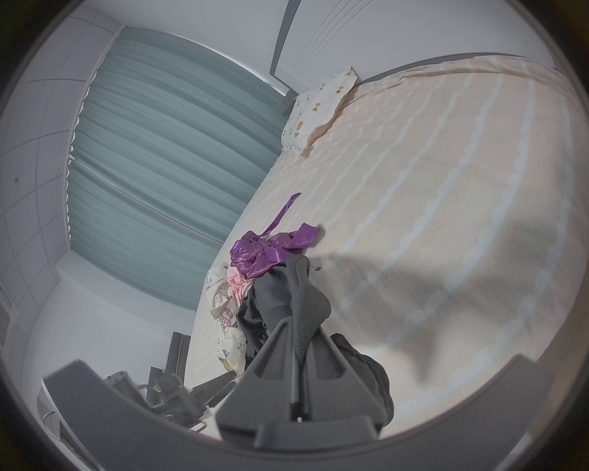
From this vantage point, how far off is the spot at pixel [255, 131] in metres? No need to be exact.
The camera is 1.3 meters from the spot at pixel [255, 131].
From this vantage point, how far off is the spot at pixel [236, 219] in metres? No need to be exact.
The camera is 1.7 meters from the spot at pixel [236, 219].
From this vantage point, how far off is the spot at pixel [237, 206] in metres? No need to be exact.
The camera is 1.7 meters from the spot at pixel [237, 206].
From this vantage point, how far off is the spot at pixel [167, 288] in metres? No need to be exact.
The camera is 2.0 meters from the spot at pixel [167, 288].
From this vantage point, how far off is the spot at pixel [278, 142] in metres? No need to be exact.
The camera is 1.4 meters from the spot at pixel [278, 142].
From this vantage point, how far off is the spot at pixel [213, 284] in metres? No need to be exact.
The camera is 0.4 meters from the spot at pixel [213, 284].
